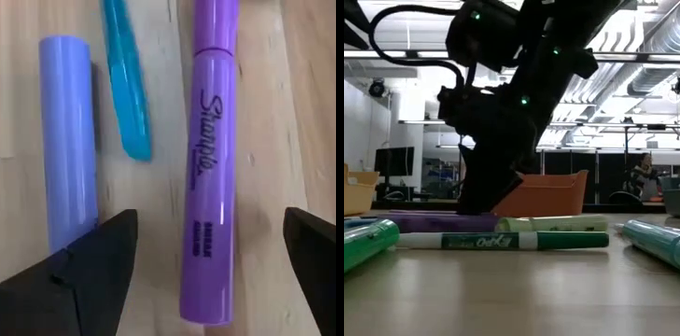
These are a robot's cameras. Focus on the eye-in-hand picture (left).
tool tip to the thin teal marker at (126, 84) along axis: 1.5 cm
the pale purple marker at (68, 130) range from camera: 9.8 cm
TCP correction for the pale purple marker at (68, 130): left 4.9 cm and up 3.3 cm
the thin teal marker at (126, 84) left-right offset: left 3.2 cm
